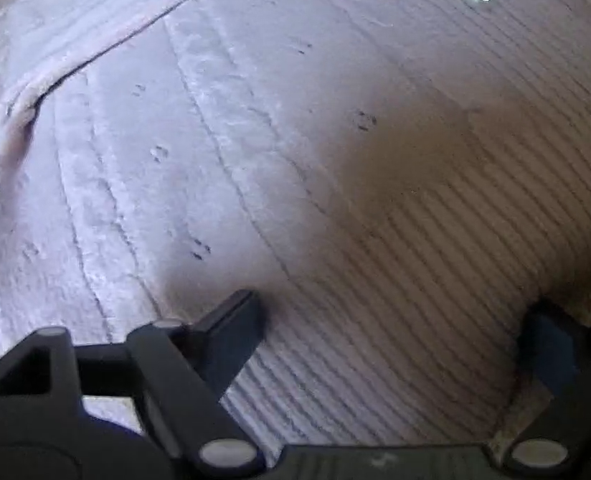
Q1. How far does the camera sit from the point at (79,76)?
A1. 10.5 in

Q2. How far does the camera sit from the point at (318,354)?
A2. 5.1 in

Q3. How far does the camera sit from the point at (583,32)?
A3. 5.7 in

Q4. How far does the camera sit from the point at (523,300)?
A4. 4.6 in

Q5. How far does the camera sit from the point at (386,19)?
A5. 7.4 in

